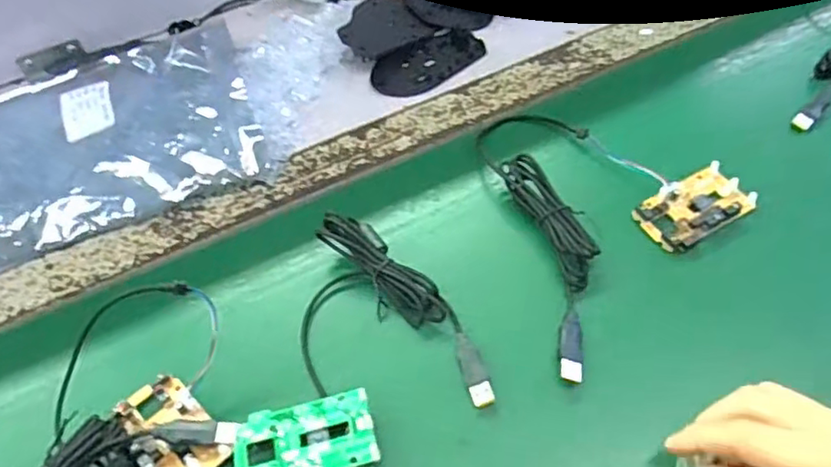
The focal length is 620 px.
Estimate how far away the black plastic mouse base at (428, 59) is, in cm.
56.9
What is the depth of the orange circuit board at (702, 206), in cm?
43.5
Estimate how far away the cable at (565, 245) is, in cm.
43.2
